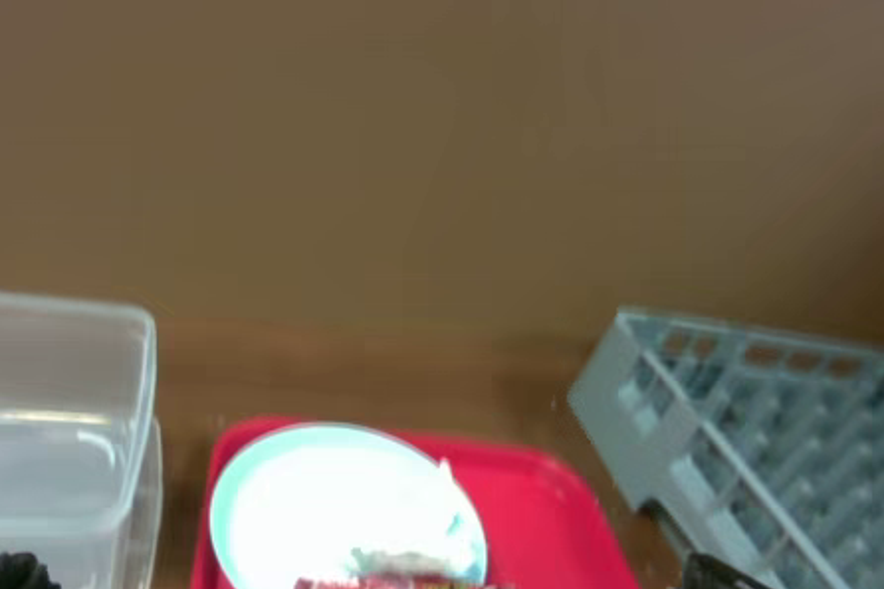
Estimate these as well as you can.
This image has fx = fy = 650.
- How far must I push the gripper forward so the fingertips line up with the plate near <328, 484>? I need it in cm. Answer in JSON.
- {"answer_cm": 30.8}
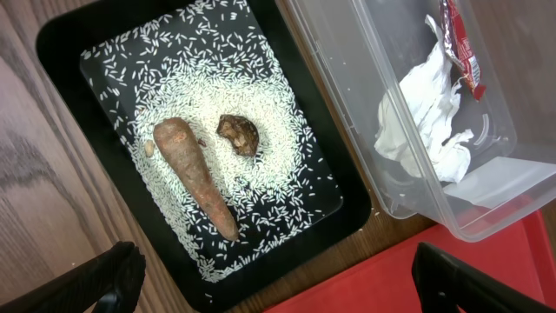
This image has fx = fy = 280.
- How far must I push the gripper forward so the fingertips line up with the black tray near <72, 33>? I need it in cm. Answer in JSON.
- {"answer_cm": 17.6}
